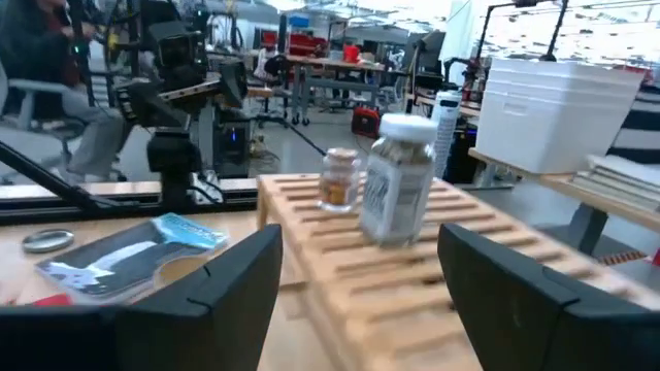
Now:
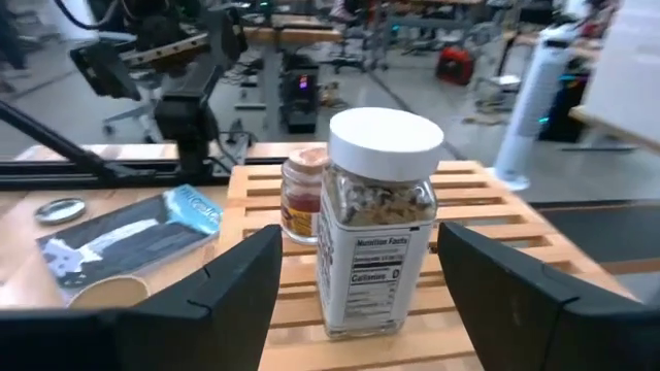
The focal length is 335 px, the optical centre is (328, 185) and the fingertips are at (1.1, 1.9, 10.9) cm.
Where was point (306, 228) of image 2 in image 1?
[341, 198]
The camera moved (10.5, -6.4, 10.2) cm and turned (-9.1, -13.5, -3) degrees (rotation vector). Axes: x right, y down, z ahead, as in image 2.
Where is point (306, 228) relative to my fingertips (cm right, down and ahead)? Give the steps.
Same point in image 1: (341, 198)
Lens distortion: small
Without the rotation = (341, 198) rotated by (9.1, 13.5, 3) degrees = (423, 147)
Disparity in x = 423 - 306 = 117 px
Pixels from centre = 423 - 328 = 95 px
Depth = (focal length * move right - pixels from centre * move ahead) / disparity = (335 * 10.5 - 95 * 10.2) / 117 = (3517.5 - 969) / 117 = 2548.5 / 117 = 21.8 cm
Right of the camera = (x - centre x) * depth / focal length = (306 - 328) * 21.8 / 335 = -1.4 cm
Down from the camera = (y - centre y) * depth / focal length = (228 - 185) * 21.8 / 335 = 2.8 cm
Offset = (right, down, depth) - fingertips = (-1.4, 2.8, 21.8) - (1.1, 1.9, 10.9) = (-2.5, 0.9, 10.9) cm
Between the fingers? no
